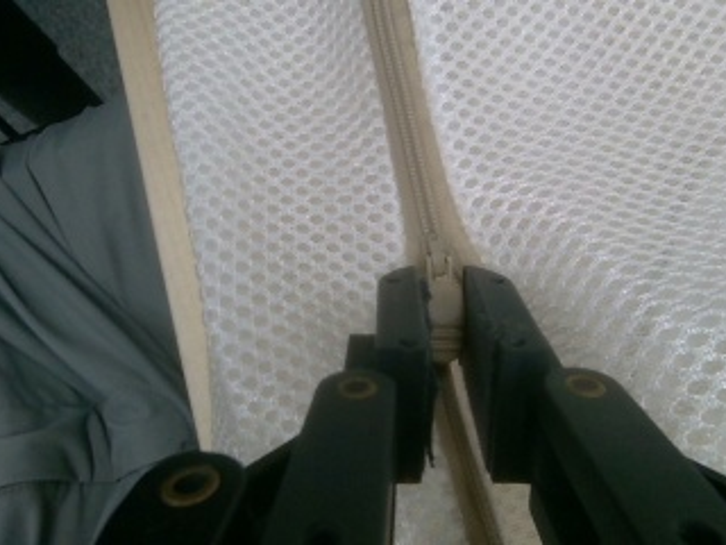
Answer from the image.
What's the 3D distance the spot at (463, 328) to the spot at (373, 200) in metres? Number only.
0.035

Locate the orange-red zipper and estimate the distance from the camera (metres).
no orange-red zipper in this image

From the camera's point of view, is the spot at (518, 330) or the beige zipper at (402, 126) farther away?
beige zipper at (402, 126)

